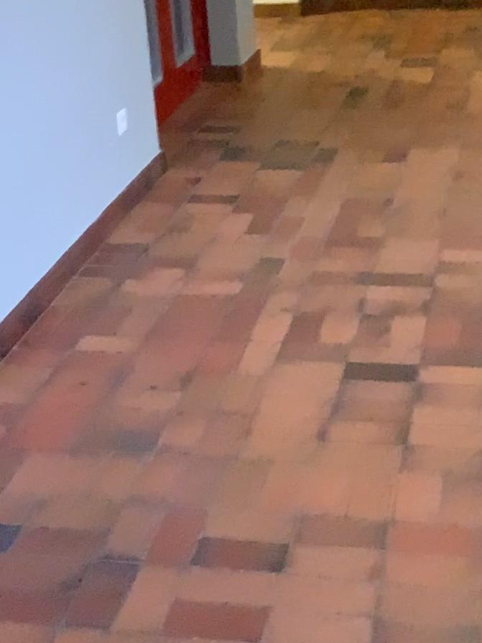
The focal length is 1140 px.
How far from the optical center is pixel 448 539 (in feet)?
7.88

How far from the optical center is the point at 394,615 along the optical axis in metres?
2.20

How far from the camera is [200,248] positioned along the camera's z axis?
12.9ft

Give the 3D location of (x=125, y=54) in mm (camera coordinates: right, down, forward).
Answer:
(-425, -981, 4178)

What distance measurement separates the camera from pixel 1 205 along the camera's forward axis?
10.8ft

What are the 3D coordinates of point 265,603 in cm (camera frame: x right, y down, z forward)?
(5, 55, 227)

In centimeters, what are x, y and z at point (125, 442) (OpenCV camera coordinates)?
(-28, 30, 283)

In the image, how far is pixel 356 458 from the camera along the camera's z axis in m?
2.70

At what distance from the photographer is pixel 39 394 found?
3069 mm

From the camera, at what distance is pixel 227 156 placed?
4.78 meters

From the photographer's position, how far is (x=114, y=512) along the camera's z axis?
2579 mm

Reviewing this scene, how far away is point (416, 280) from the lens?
11.7ft
